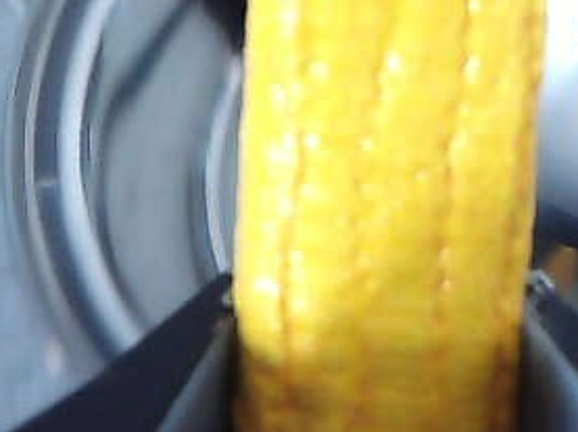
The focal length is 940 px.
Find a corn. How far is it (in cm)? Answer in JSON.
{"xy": [393, 99], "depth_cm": 10.4}
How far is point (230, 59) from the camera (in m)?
0.347
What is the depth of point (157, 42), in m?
0.319
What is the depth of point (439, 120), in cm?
10.4
